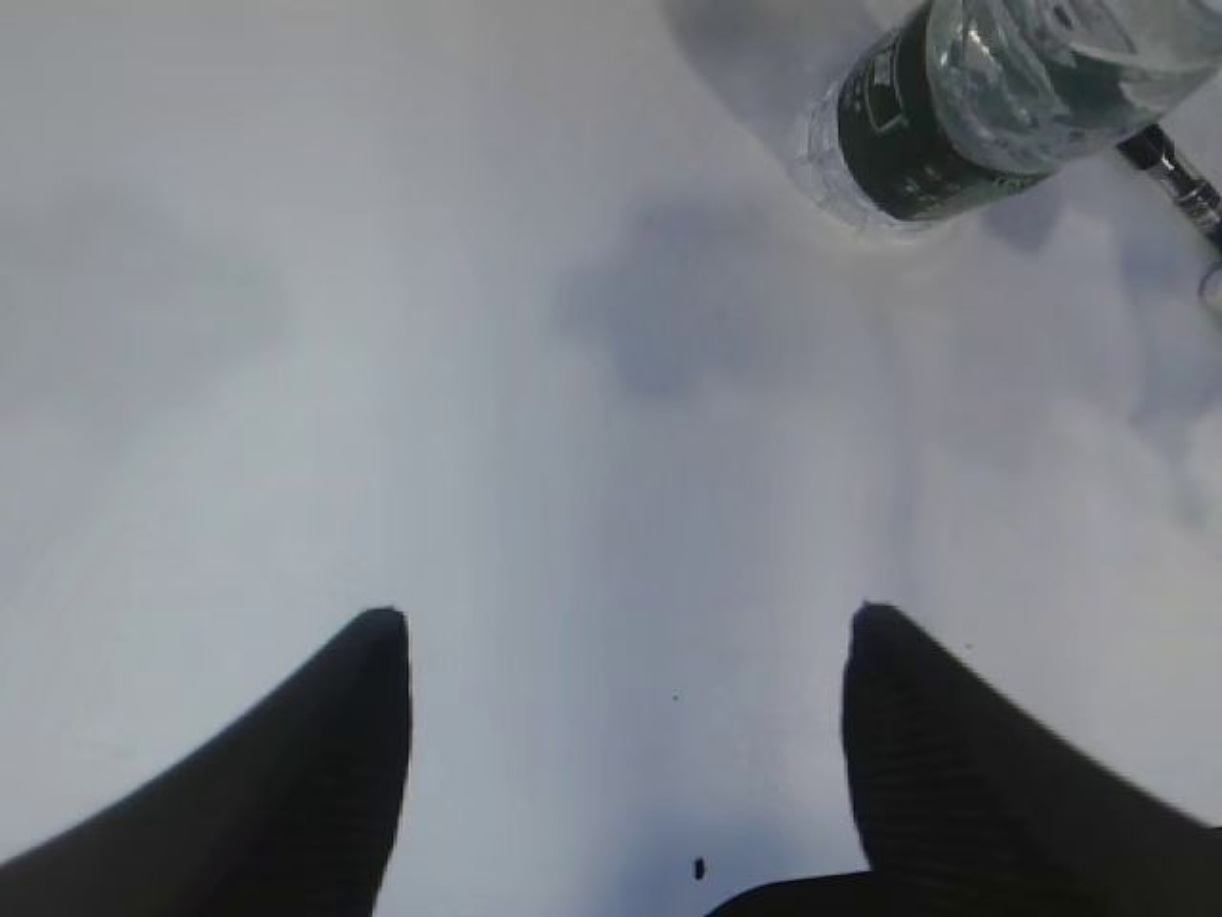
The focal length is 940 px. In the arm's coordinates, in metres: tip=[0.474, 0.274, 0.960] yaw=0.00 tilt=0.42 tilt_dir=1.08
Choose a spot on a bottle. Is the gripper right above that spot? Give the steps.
Bottle: pixel (986, 94)
Going straight down, the gripper lands at: (506, 534)
Gap right in the picture ≈ 0.105 m
Gap up in the picture ≈ 0.111 m
Picture right, in the arm's axes = (cos(yaw), sin(yaw)) = (cos(0.00), sin(0.00)) = (1.000, 0.000)
Picture up, in the arm's axes = (-sin(yaw), cos(yaw)) = (0.000, 1.000)
Move = gap right × picture right + gap up × picture up = 0.105 × (1.000, 0.000) + 0.111 × (0.000, 1.000) = (0.105, 0.111) m
Target = tip + move = (0.474, 0.274) + (0.105, 0.111) = (0.579, 0.385) m
Distance to move = √(0.105² + 0.111²) = 0.153 m
Lined up (within 0.02 m)? 0.153 ≥ 0.02, so no
